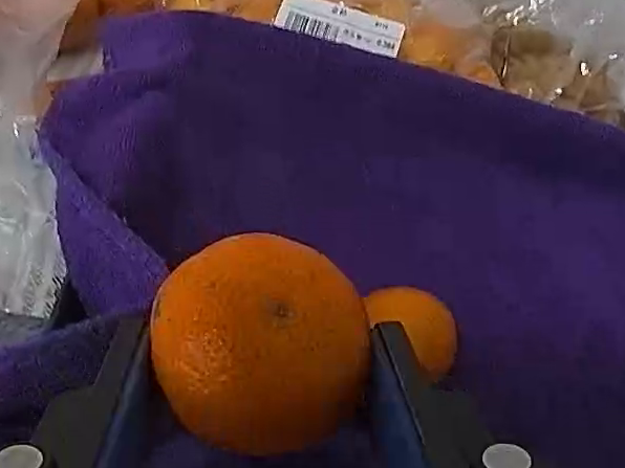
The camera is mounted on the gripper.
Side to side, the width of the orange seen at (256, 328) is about 4 cm.
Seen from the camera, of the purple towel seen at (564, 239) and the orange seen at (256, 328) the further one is the purple towel.
